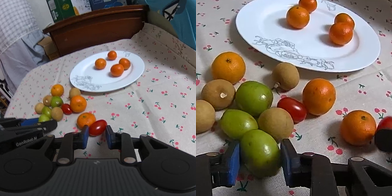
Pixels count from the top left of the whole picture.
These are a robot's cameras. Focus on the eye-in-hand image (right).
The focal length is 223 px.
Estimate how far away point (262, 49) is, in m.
0.244
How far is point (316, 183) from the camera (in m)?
0.077
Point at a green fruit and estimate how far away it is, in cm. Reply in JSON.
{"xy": [260, 158], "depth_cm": 13.5}
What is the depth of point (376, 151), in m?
0.175
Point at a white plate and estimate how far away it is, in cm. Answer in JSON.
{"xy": [262, 25], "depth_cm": 29.9}
